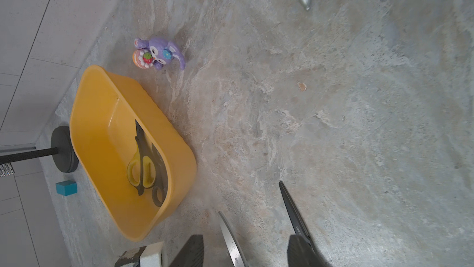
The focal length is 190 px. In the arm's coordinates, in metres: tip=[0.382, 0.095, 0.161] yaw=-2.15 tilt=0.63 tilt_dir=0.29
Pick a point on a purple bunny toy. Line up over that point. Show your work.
Purple bunny toy: at (163, 49)
Going straight down, the gripper lands at: (307, 170)
Gap right in the picture ~ -0.196 m
Gap up in the picture ~ 0.147 m
Picture right, in the arm's axes = (cos(yaw), sin(yaw)) = (cos(-2.15), sin(-2.15)) = (-0.547, -0.837)
Picture up, in the arm's axes = (-sin(yaw), cos(yaw)) = (0.837, -0.547)
Move = gap right * picture right + gap up * picture up = -0.196 * (-0.547, -0.837) + 0.147 * (0.837, -0.547) = (0.230, 0.084) m
Target = tip + move = (0.382, 0.095) + (0.230, 0.084) = (0.612, 0.179) m
Distance to move = sqrt(0.230**2 + 0.084**2) = 0.245 m
Already lined up (within 0.02 m)? 0.245 >= 0.02, so no
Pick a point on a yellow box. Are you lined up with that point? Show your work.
Yellow box: at (113, 103)
Going straight down, the gripper lands at: (307, 170)
Gap right in the picture ~ -0.356 m
Gap up in the picture ~ 0.082 m
Picture right, in the arm's axes = (cos(yaw), sin(yaw)) = (cos(-2.15), sin(-2.15)) = (-0.547, -0.837)
Picture up, in the arm's axes = (-sin(yaw), cos(yaw)) = (0.837, -0.547)
Move = gap right * picture right + gap up * picture up = -0.356 * (-0.547, -0.837) + 0.082 * (0.837, -0.547) = (0.263, 0.253) m
Target = tip + move = (0.382, 0.095) + (0.263, 0.253) = (0.645, 0.348) m
Distance to move = sqrt(0.263**2 + 0.253**2) = 0.365 m
Lined up (within 0.02 m)? 0.365 >= 0.02, so no
